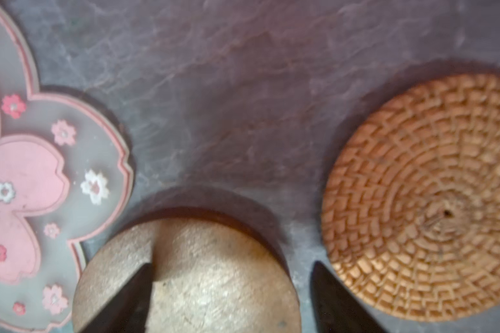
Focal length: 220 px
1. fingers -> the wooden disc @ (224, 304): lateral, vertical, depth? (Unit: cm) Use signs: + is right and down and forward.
-0.2, 1.2, -0.3
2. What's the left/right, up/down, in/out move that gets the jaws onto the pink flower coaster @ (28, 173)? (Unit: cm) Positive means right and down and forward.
-9.4, -3.5, 2.4
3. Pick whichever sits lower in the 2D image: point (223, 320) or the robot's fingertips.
point (223, 320)
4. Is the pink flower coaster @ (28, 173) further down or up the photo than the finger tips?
up
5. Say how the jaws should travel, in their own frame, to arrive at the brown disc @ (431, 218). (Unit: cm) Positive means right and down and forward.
9.1, -2.1, 1.3
